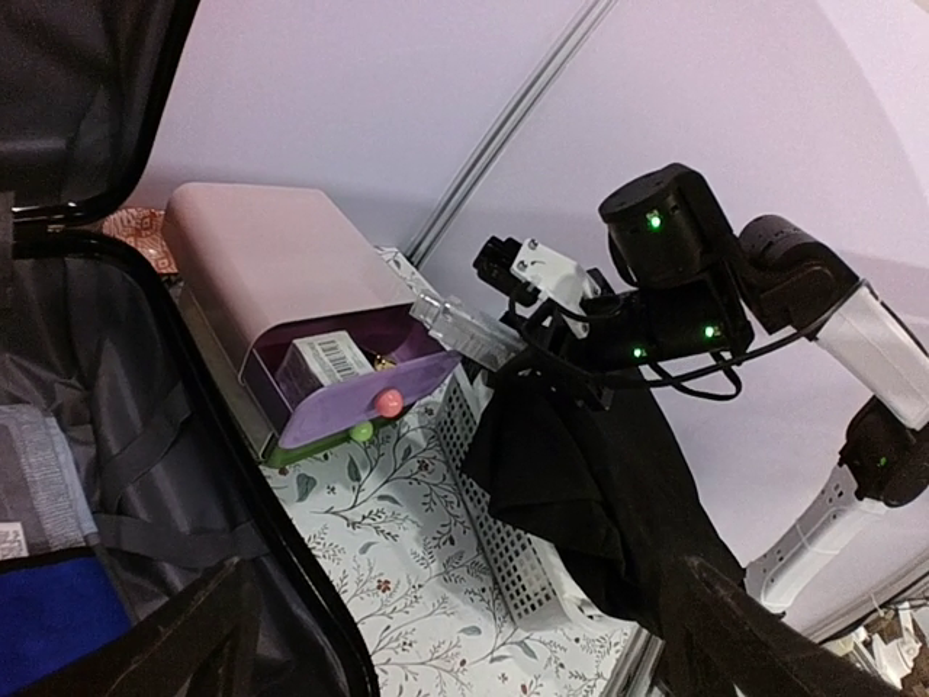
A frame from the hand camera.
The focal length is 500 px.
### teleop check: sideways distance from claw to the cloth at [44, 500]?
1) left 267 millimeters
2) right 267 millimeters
1)

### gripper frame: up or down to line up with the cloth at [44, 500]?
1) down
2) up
1)

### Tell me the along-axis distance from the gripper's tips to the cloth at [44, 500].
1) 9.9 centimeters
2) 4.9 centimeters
1)

